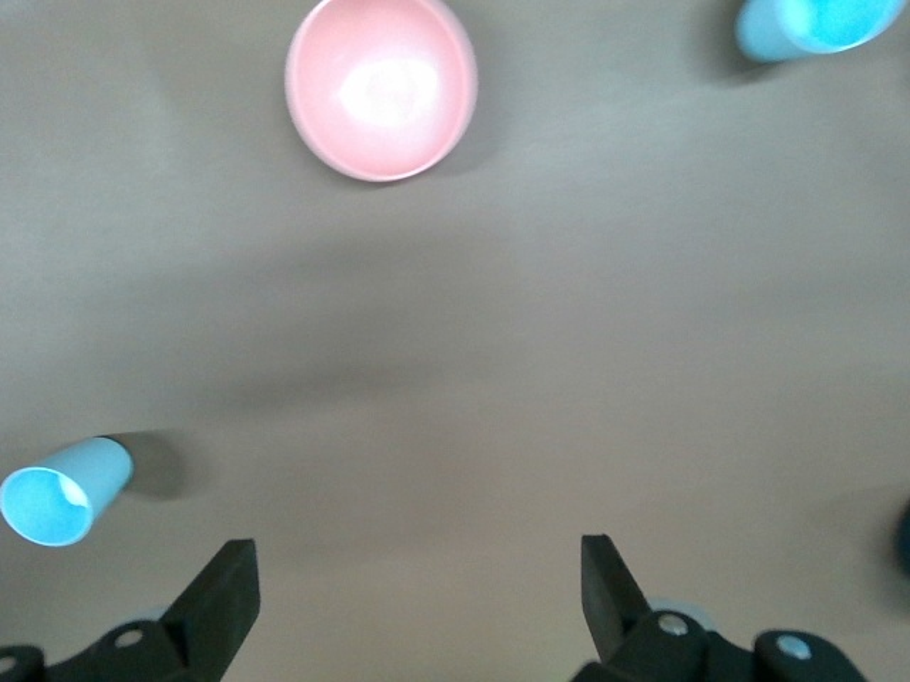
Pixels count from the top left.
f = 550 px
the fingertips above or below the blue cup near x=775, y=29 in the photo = below
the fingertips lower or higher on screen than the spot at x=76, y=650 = higher
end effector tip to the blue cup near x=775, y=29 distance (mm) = 425
